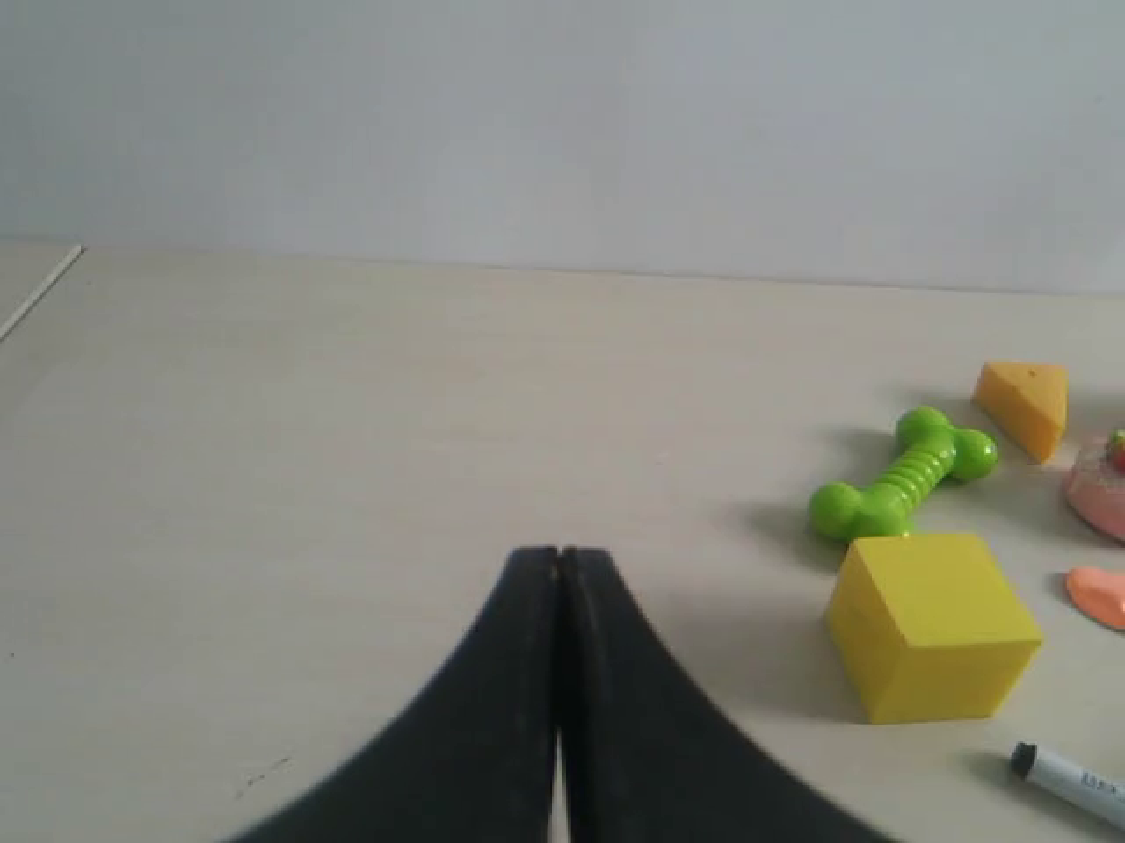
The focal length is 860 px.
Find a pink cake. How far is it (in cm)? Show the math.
Pixel: (1095, 482)
Endpoints: (1094, 441), (1094, 525)
Span in pixels = 525 − 441 = 84 px
True span ≈ 4.8 cm
Distance = focal length × true span ÷ span in pixels = 860 × 4.8 ÷ 84 = 49.1 cm
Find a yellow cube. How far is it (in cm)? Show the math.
Pixel: (936, 636)
Endpoints: (831, 633), (1034, 620)
Span in pixels = √((1034 − 831)² + (633 − 620)²) = 203 px
True span ≈ 8.9 cm
Distance = focal length × true span ÷ span in pixels = 860 × 8.9 ÷ 203 = 37.7 cm
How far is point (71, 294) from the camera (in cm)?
65.4
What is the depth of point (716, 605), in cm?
44.8
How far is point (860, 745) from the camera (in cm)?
39.0
